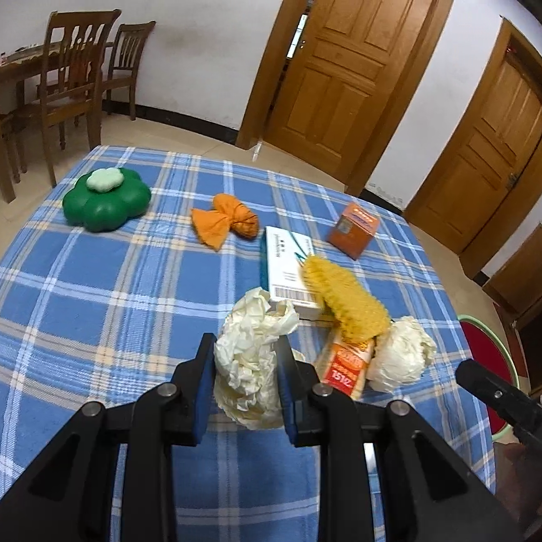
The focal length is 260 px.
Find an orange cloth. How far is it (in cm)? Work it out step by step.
Position in the image: (227, 221)
Edges: (194, 230), (251, 211)
Apparent size = √((251 - 194)² + (230 - 211)²) = 60 px
Physical size ≈ 5.9 cm
Depth = focal length · physical size / apparent size = 260 · 5.9 / 60 = 25.6 cm
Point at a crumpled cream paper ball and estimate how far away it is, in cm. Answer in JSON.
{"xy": [252, 355], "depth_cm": 10.3}
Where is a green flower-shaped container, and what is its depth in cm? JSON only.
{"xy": [106, 202], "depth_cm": 20.6}
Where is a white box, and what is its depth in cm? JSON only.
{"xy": [289, 267], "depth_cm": 22.0}
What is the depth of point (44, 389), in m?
0.12
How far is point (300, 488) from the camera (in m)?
0.12
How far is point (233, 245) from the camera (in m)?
0.25
